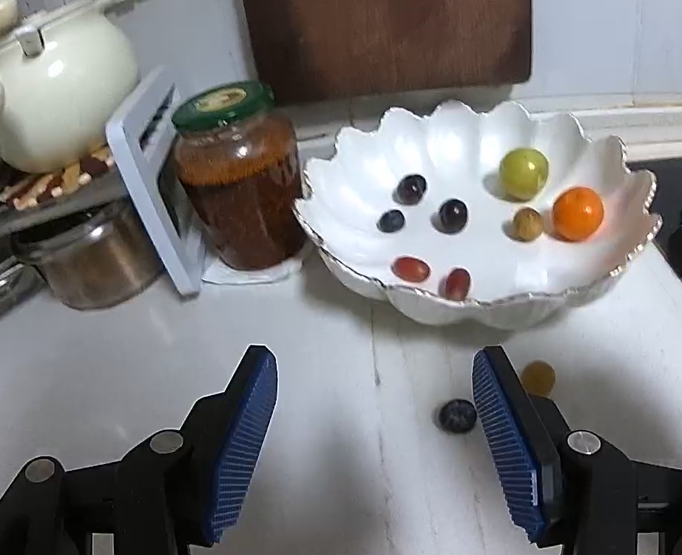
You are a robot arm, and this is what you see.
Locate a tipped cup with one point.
Not found
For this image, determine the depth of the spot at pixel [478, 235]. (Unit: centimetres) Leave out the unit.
36.9
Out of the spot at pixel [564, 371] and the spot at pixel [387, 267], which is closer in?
spot at pixel [564, 371]
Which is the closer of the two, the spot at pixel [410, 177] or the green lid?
green lid
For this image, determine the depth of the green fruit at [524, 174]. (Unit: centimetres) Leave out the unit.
36.8
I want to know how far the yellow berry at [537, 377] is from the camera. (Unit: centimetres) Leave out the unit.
25.3
